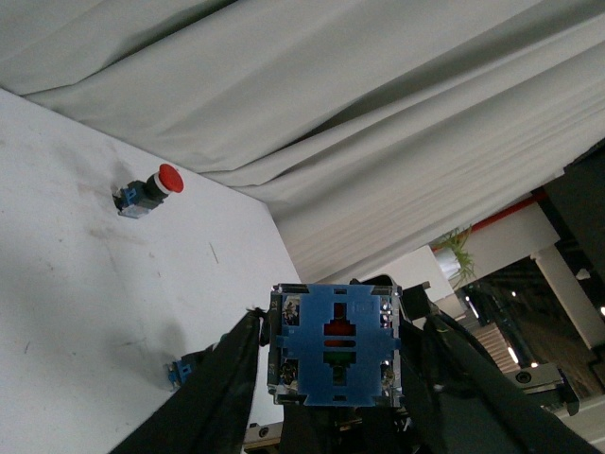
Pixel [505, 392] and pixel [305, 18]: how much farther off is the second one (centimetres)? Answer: 35.0 cm
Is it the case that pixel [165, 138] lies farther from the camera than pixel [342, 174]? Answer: no
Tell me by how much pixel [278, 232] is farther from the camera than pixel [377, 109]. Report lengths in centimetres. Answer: 39.4 cm
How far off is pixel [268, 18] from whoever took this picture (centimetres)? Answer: 39.4 cm
